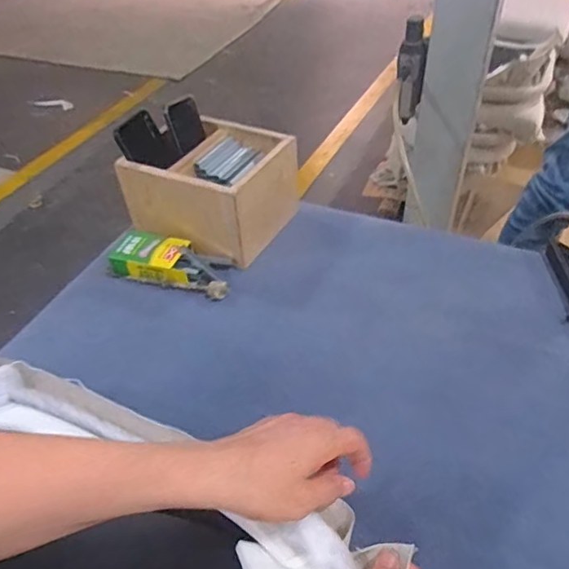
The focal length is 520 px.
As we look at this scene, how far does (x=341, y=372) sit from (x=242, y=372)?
0.439ft

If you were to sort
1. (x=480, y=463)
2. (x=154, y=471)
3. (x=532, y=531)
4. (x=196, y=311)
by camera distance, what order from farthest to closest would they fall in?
(x=196, y=311) > (x=480, y=463) > (x=532, y=531) > (x=154, y=471)

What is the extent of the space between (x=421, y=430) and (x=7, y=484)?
0.449m

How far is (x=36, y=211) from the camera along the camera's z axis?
241.9 centimetres

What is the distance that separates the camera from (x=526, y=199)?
1105 mm

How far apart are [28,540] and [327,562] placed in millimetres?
235

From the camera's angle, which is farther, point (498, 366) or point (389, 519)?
point (498, 366)

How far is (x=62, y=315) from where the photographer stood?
2.525 ft

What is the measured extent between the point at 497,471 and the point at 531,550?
0.306 ft

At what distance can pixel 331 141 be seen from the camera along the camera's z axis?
9.386ft

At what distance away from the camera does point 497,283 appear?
0.798 m

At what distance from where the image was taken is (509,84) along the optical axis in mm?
1890

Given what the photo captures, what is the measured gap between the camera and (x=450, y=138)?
1387 mm

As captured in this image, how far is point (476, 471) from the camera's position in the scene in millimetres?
550

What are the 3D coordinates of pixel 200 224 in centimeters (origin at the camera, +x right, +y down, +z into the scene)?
(-12.9, -8.2, 83.9)

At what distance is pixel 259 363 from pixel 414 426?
22.2 cm

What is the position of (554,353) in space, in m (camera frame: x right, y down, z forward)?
(0.361, 0.098, 0.679)

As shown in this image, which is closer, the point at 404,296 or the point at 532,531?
the point at 532,531

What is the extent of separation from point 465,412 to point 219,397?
0.313 meters

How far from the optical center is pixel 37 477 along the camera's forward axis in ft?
1.023

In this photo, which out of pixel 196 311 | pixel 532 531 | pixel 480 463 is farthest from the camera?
pixel 196 311

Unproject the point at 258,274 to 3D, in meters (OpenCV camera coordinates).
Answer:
(-0.039, -0.006, 0.832)

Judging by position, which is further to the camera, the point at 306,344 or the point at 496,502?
the point at 306,344
